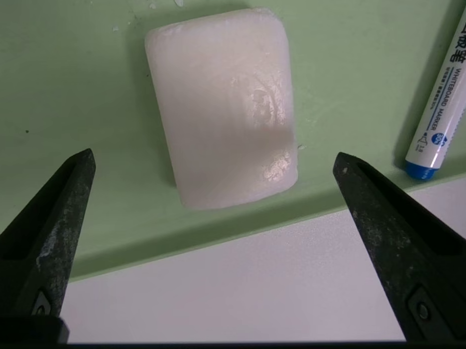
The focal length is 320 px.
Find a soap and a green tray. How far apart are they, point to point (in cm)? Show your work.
Soap: at (219, 53), depth ~ 13.2 cm
Green tray: at (10, 83), depth ~ 15.6 cm
Offset across the image ~ 9.9 cm
Depth offset = 15.6 - 13.2 = 2.4 cm
Distance = sqrt(offset across the image**2 + depth offset**2) = sqrt(9.9**2 + 2.4**2) = 10.2 cm
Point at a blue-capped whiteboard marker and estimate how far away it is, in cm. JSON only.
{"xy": [459, 56], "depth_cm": 15.3}
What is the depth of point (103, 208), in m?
0.18
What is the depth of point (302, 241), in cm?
20.0
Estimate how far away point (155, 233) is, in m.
0.19
